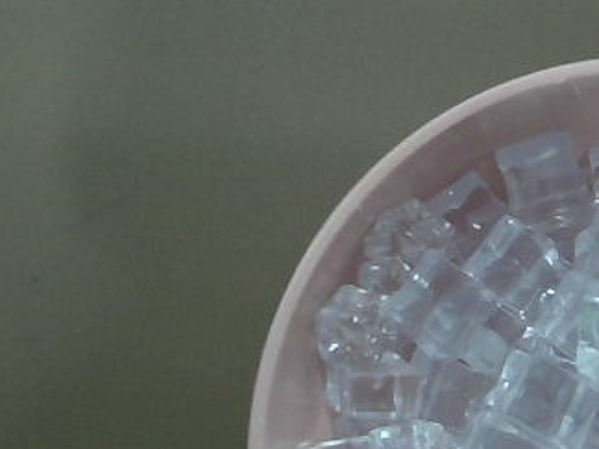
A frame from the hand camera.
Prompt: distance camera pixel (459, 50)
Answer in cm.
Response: It's 31 centimetres away.

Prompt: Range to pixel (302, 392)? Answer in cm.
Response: 25 centimetres from the camera.

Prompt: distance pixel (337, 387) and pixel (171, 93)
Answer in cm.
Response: My estimate is 12 centimetres.

